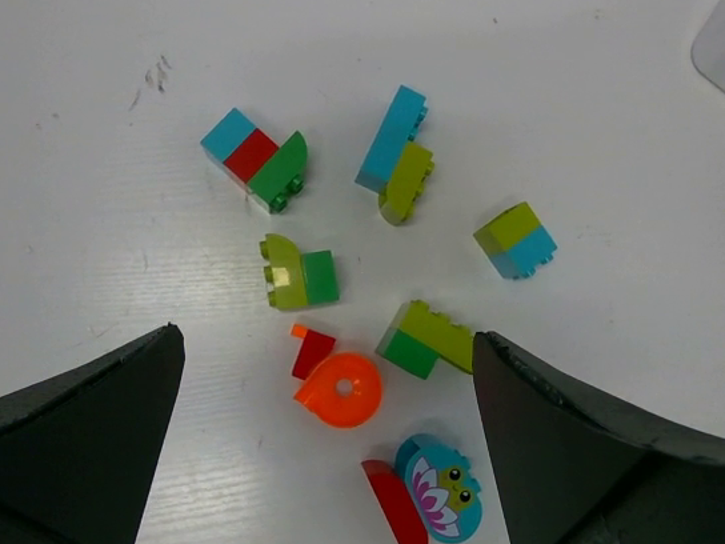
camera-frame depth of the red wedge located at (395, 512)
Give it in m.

approximately 0.317 m

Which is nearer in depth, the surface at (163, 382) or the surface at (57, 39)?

the surface at (163, 382)

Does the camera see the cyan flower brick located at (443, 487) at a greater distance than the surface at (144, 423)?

yes

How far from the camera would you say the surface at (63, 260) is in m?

approximately 0.331 m

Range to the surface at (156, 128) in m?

approximately 0.346 m

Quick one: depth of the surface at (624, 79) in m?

approximately 0.398 m

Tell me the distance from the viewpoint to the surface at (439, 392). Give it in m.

approximately 0.359 m

